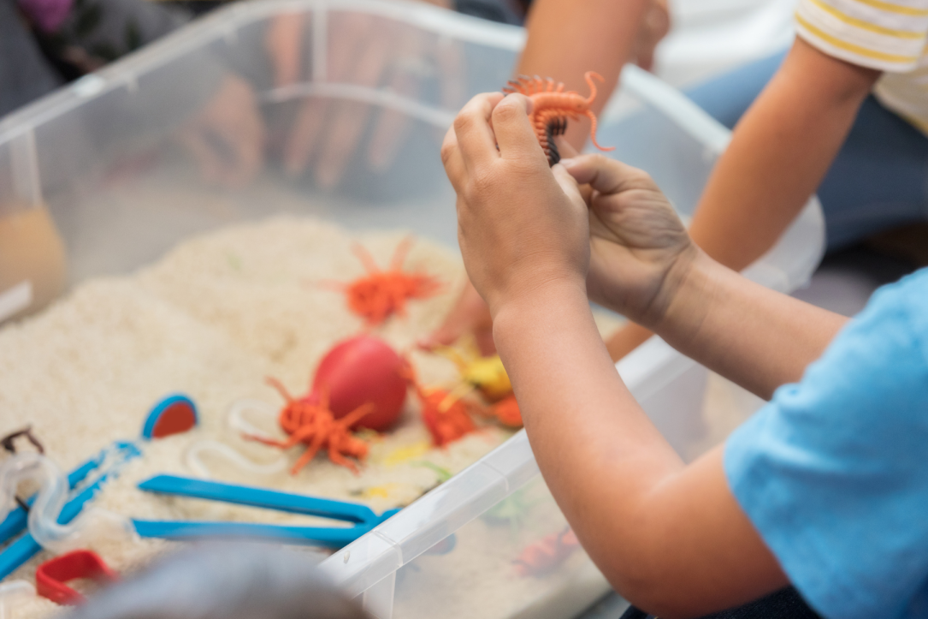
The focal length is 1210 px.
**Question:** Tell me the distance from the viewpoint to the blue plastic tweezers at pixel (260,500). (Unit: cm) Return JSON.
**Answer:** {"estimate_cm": 56.9}

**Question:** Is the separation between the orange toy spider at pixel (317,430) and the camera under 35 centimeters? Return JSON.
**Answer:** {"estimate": false}

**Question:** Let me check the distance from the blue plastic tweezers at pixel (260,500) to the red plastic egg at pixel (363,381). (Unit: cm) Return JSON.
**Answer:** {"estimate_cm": 10.3}

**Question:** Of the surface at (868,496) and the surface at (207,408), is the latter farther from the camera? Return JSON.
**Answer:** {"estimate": true}

